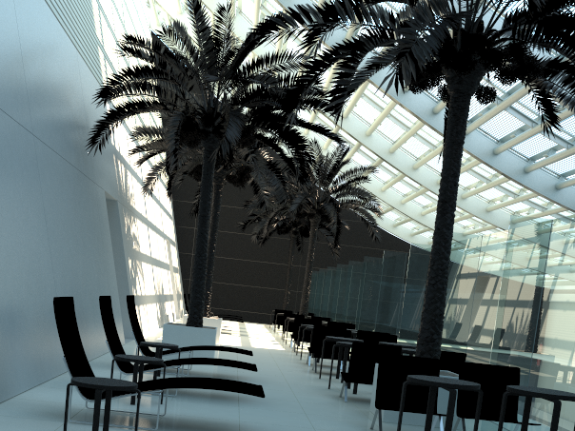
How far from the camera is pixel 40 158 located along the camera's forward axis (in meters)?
12.0

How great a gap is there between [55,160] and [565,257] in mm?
7684

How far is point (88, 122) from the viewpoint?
17132 mm

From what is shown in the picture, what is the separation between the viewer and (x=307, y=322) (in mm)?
22221

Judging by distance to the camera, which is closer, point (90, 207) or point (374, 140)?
point (90, 207)

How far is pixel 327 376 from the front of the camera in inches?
607

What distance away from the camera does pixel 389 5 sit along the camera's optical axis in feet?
65.3

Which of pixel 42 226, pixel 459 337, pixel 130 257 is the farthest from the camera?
pixel 130 257

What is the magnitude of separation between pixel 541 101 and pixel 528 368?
4173 mm

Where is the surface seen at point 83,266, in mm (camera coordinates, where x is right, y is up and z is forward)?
(-3451, -855, 14114)

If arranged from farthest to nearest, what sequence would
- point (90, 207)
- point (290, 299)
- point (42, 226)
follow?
point (290, 299) → point (90, 207) → point (42, 226)

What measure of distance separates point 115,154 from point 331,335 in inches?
304

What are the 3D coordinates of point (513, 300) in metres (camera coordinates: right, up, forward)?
(2.73, -1.02, 10.13)

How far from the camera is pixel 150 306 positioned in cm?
2425

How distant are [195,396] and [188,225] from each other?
30.7 meters

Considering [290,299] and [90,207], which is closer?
[90,207]

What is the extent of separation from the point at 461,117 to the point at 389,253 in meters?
8.13

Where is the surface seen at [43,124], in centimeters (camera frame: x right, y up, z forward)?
(-357, 130, 1264)

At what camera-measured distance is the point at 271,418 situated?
923 centimetres

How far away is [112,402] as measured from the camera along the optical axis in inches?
357

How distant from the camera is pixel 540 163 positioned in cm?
2160

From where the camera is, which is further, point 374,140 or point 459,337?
point 374,140

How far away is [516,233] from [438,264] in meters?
1.01
